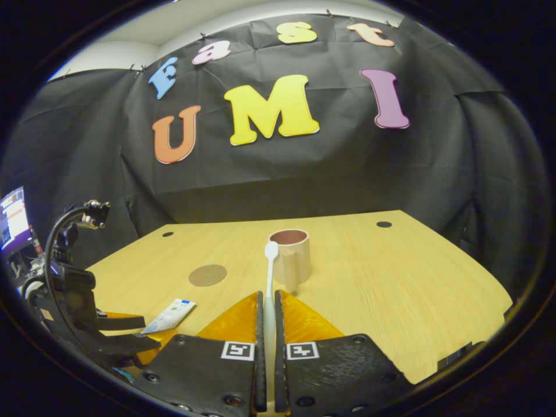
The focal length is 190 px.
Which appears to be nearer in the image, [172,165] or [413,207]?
[413,207]

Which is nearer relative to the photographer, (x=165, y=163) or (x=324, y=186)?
(x=324, y=186)

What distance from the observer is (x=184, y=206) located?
811mm

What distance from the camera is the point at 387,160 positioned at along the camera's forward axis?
579 millimetres

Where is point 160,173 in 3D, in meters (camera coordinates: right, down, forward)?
(-0.601, -0.209, 0.796)

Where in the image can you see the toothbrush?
(270,278)

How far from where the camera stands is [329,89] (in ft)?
1.811

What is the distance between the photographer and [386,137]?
21.45 inches

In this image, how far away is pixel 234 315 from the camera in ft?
0.295

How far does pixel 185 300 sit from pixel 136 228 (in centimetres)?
87.6

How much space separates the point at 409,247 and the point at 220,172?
72.3 cm

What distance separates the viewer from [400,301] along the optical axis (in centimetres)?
20.8

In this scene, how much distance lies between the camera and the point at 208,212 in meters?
0.796

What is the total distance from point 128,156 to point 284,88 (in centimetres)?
91.1

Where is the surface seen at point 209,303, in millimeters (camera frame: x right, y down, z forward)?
(-119, 188, 267)

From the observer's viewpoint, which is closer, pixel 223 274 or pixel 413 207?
pixel 223 274

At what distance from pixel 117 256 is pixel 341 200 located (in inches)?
35.87

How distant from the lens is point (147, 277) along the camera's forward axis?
35.5 centimetres
